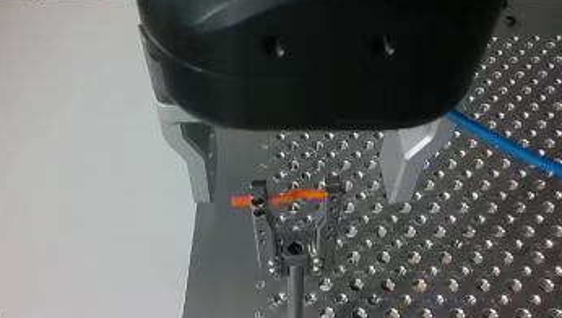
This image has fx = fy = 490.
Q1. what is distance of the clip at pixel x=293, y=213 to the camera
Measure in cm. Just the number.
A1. 36.2

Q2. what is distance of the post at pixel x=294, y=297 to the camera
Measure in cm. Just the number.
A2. 23.7

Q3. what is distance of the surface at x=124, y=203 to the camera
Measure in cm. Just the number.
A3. 38.0

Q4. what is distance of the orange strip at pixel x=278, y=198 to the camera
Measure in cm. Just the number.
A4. 17.5

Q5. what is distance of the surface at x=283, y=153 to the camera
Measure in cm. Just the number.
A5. 39.7

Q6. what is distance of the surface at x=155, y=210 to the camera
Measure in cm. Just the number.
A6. 37.5

